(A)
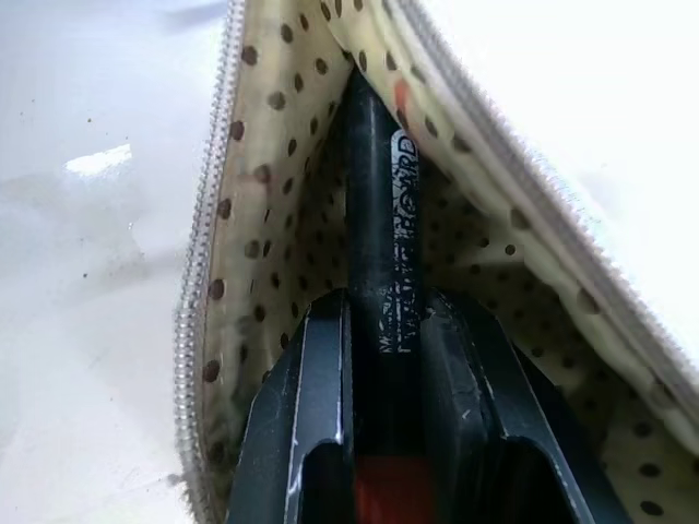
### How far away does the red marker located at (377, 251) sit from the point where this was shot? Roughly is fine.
~9cm

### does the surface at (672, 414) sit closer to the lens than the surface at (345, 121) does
yep

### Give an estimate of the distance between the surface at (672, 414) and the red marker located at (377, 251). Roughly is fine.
~5cm

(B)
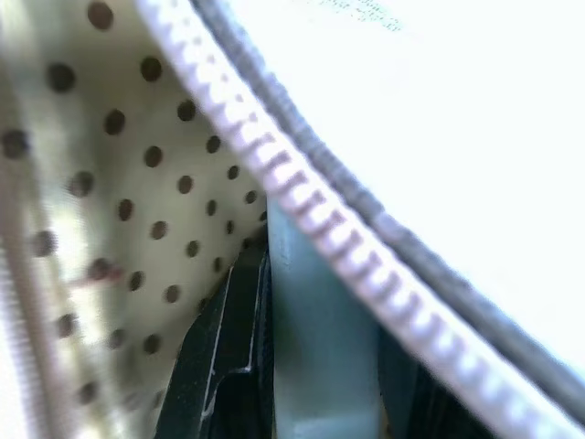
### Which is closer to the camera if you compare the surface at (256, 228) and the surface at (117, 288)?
the surface at (117, 288)

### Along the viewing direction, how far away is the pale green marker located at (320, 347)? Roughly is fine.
~8cm

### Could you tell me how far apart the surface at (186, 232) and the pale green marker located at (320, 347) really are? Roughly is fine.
~4cm

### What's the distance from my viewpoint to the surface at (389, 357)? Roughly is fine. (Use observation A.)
~8cm

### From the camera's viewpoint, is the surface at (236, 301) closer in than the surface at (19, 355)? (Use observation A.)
yep

